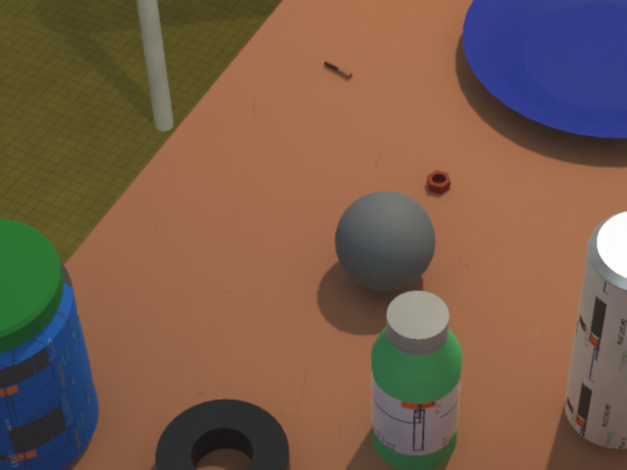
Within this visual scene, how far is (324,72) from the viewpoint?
1.023 meters

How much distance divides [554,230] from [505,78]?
121mm

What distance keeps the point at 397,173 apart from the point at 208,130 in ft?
0.410

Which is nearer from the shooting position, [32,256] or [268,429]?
[32,256]

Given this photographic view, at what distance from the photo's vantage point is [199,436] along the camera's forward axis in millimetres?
811

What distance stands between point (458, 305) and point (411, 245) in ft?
0.172

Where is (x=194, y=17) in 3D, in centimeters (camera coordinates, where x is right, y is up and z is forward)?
(-19.0, 34.8, 250.1)

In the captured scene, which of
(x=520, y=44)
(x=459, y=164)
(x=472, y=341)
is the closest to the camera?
(x=472, y=341)

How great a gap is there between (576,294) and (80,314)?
0.925 feet

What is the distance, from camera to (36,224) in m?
2.209

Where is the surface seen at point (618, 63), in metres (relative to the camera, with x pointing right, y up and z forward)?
(0.197, 0.111, 1.014)

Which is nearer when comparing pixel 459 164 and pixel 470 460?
pixel 470 460

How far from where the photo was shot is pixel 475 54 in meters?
1.004

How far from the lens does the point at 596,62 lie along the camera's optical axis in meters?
1.015

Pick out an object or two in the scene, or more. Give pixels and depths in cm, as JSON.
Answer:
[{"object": "nut", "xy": [437, 186], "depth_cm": 94.2}]

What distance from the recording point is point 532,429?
830 mm

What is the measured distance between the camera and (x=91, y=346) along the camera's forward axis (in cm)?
87.7

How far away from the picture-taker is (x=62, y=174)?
89.50 inches
